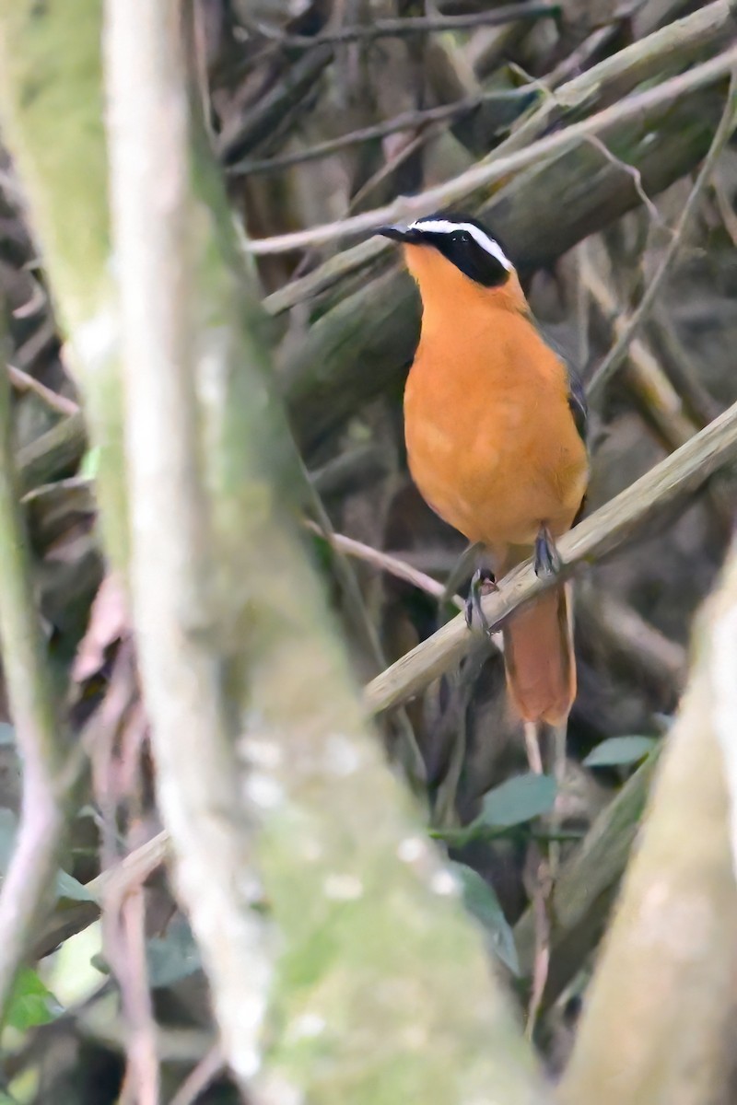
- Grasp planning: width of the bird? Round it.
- 2 inches
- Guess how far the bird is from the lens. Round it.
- 23 inches
